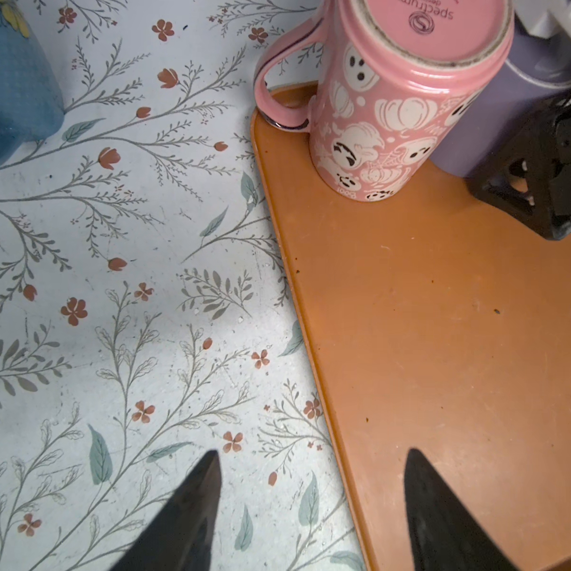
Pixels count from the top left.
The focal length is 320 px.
<question>If the gripper must avoid moving toward the pink ghost-print mug, should it shift left or right in the camera image? Format: JSON</question>
<answer>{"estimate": "left"}</answer>
<question>From the middle of the image, which direction, right or left, should a sideways sweep go so that it meets the pink ghost-print mug on its way to the border? Format: JSON</question>
<answer>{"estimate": "right"}</answer>
